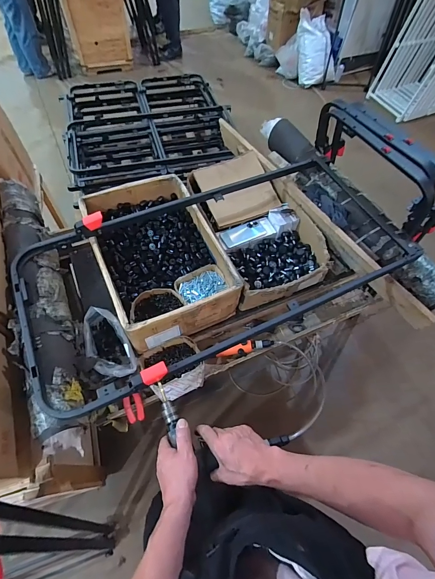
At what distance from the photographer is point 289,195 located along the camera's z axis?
1100 millimetres

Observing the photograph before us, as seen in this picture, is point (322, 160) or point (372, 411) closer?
point (322, 160)

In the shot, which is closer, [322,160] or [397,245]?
[397,245]

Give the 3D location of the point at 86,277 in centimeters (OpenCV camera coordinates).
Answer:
(-46.7, -4.2, 106.5)

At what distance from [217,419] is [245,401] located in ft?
0.565

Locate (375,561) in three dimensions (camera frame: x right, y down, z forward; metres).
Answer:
(0.159, 0.274, 0.302)

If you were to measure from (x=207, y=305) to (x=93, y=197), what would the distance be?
540mm

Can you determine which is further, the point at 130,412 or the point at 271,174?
the point at 271,174

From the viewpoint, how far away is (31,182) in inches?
49.04

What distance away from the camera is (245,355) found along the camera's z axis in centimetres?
94.8

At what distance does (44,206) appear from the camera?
1419mm

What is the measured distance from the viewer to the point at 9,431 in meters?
0.701

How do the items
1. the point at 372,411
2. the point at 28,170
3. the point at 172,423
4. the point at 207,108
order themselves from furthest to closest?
the point at 207,108
the point at 372,411
the point at 28,170
the point at 172,423

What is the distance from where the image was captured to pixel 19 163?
116.4 cm

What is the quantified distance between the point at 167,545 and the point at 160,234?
2.775ft

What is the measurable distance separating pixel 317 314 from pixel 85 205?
87.7cm

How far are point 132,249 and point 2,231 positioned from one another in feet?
1.257

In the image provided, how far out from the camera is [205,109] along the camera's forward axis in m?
2.364

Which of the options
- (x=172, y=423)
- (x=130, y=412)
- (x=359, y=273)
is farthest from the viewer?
(x=359, y=273)

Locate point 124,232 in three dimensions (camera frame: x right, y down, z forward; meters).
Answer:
(-0.326, -0.200, 1.049)

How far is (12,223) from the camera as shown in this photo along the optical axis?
3.016 ft

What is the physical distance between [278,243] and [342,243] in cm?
22.1

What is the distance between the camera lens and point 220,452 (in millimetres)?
559
